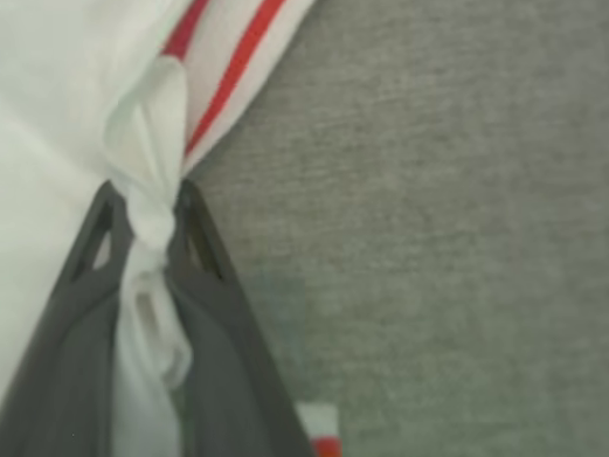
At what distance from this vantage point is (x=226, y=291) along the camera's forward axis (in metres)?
0.078

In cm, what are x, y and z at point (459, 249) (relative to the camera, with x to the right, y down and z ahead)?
(2.5, 0.3, 10.7)

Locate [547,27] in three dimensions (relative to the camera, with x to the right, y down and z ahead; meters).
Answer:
(0.043, -0.036, 0.112)

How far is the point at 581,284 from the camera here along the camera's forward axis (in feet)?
0.355

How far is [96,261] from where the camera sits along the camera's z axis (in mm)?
82

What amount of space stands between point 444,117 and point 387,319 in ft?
0.121

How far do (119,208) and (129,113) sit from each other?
16 mm

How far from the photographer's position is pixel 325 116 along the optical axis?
10.7 centimetres

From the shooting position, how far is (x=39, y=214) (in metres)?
0.093

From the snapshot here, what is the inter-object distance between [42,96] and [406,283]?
0.232 feet

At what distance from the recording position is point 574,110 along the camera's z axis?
11.1 cm

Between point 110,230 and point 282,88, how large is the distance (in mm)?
44

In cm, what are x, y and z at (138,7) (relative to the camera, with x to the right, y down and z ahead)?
(-2.7, -3.7, 9.0)

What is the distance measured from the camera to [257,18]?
97 millimetres

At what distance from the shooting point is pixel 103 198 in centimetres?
8.6

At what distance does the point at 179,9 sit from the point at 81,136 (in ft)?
0.089

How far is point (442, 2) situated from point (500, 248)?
45mm

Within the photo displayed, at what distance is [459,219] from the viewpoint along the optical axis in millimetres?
107
